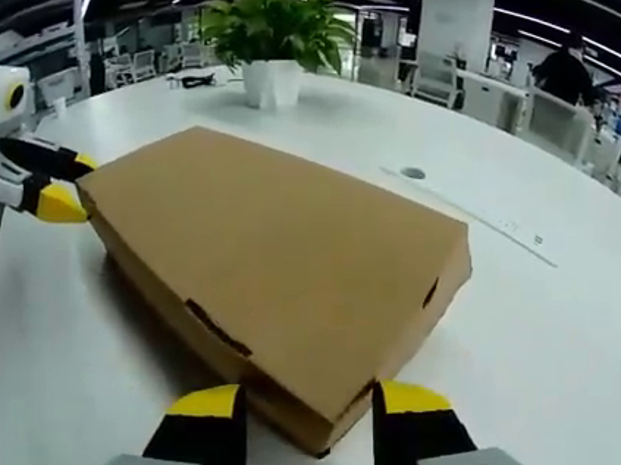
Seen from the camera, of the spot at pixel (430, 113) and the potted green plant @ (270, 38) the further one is the spot at pixel (430, 113).
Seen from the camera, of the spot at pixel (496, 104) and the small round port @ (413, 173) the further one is the spot at pixel (496, 104).
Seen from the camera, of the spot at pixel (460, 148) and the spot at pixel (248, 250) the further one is the spot at pixel (460, 148).
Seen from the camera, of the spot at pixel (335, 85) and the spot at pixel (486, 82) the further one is the spot at pixel (486, 82).
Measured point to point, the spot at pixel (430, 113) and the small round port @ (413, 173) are 469mm apart.
